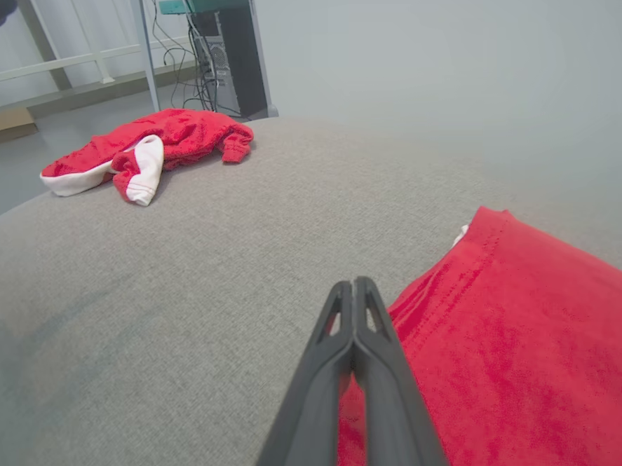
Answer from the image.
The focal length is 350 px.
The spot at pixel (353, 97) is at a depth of 33in.
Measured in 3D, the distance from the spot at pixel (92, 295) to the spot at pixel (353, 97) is 29in.
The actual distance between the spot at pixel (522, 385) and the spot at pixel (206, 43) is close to 66in.
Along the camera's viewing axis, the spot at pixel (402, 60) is 28in out.
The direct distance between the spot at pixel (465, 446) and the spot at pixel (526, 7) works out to 25in.
